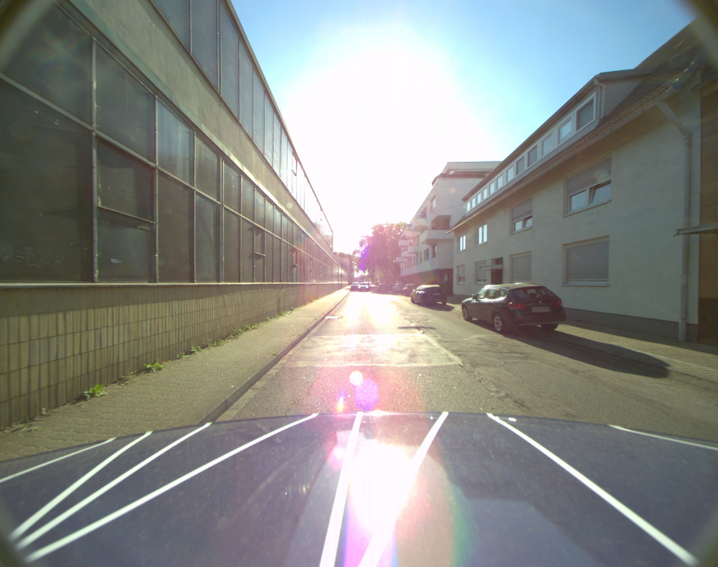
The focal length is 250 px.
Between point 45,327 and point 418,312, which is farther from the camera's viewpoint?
point 418,312

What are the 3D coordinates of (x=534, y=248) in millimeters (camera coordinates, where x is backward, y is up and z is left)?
(-11806, 1786, -8166)

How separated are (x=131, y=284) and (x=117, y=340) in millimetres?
915

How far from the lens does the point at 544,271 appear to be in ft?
36.3

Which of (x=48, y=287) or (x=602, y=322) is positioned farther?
(x=602, y=322)

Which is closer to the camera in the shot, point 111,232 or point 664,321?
point 111,232

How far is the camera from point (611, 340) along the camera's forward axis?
26.3 ft

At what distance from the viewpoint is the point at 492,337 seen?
27.5ft

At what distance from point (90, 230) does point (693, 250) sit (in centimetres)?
1073

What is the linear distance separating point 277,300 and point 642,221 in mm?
12020

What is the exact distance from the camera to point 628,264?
749 cm

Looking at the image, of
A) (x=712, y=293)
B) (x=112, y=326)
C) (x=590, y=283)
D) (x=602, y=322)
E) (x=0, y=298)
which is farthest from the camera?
(x=590, y=283)

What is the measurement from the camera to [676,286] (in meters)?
6.29

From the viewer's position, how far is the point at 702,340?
5.78 meters

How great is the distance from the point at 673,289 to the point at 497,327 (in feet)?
13.6

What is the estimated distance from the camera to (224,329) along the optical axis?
6.21 m

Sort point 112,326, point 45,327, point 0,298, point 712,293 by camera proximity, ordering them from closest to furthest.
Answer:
point 0,298 → point 45,327 → point 112,326 → point 712,293

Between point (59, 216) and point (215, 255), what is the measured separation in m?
3.17

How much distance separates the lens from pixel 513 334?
737 centimetres

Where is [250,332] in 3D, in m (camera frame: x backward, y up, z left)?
(-7.64, -1.41, 3.34)

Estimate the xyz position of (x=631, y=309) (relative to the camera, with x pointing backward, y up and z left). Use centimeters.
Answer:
(-737, -67, -794)

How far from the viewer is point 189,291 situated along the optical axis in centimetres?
503

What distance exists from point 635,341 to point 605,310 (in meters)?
1.22
